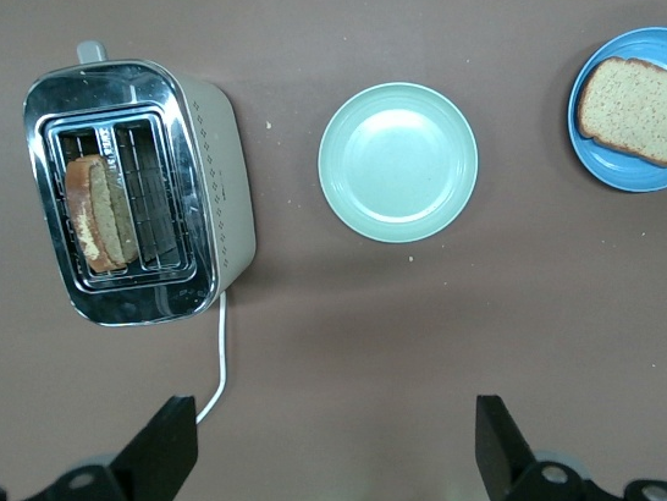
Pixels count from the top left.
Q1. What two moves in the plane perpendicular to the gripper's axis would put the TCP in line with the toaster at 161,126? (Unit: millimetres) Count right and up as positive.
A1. -177, 129

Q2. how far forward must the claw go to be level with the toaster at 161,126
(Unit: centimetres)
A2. 27.4

